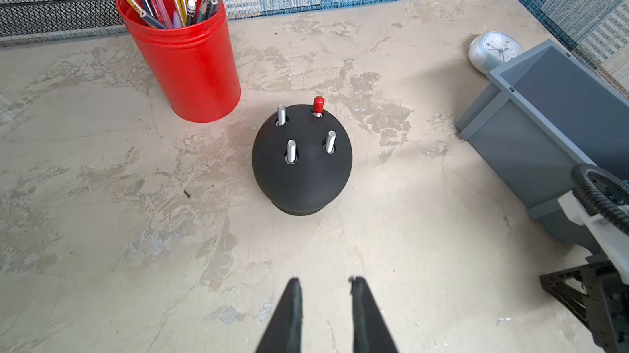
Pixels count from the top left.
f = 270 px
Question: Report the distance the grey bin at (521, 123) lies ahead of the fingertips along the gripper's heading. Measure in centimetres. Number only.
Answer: 26.1

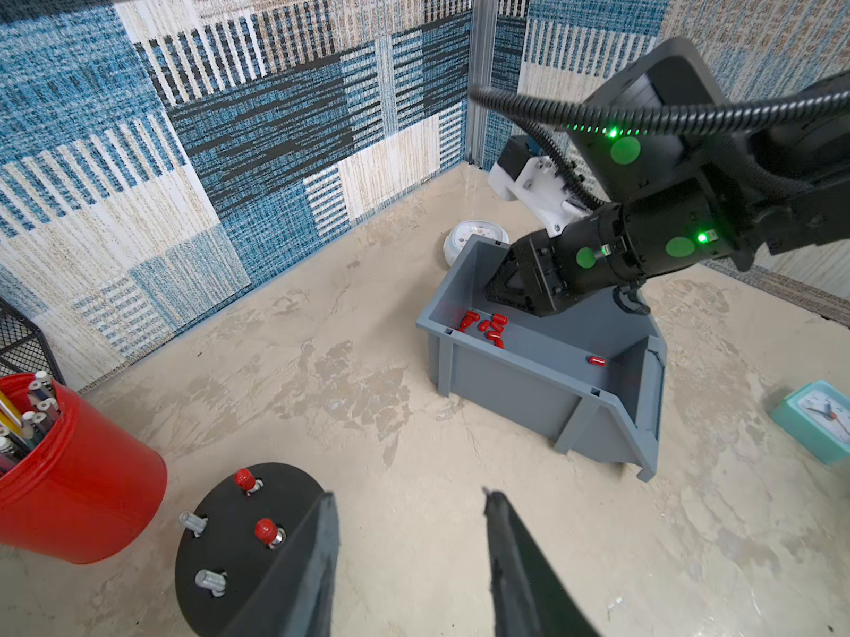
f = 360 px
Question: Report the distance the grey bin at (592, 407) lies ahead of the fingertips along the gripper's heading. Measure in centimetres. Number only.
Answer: 17.8

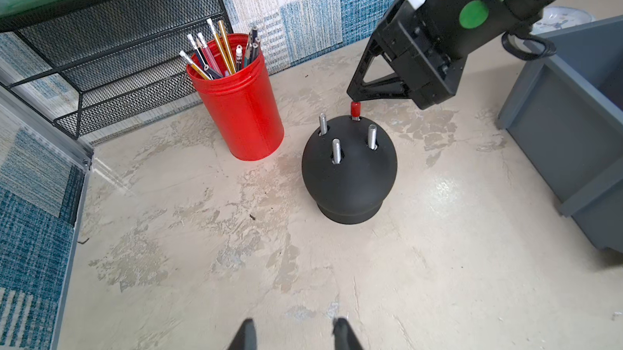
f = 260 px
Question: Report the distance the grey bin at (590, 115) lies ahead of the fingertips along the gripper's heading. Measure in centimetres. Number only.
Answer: 20.3

